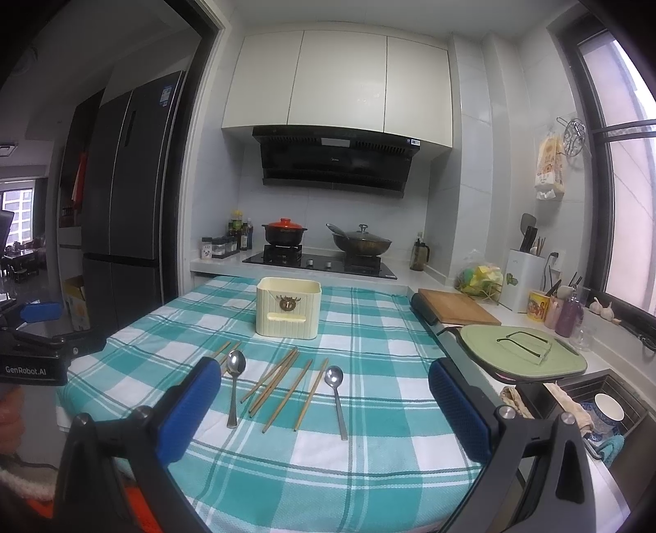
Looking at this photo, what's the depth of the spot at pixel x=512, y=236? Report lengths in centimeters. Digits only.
87.6

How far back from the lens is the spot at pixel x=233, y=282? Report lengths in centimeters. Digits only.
101.7

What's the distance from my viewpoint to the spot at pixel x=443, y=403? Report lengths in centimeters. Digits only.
9.2

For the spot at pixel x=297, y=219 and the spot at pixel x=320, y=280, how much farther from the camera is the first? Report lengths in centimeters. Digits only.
50.8

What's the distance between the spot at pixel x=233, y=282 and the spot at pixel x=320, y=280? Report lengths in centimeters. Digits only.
36.7

